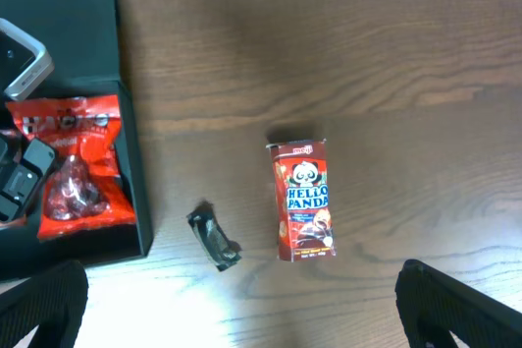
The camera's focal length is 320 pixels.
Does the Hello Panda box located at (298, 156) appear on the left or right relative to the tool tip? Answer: Looks like right.
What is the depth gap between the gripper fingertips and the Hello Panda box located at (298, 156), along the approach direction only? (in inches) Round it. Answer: Roughly 11 inches ahead of the tips.
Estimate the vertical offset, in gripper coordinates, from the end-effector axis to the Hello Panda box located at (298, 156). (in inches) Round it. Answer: It's 3 inches down in the gripper's frame.
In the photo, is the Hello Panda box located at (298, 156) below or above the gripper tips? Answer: The Hello Panda box located at (298, 156) appears above the gripper tips in the photo.
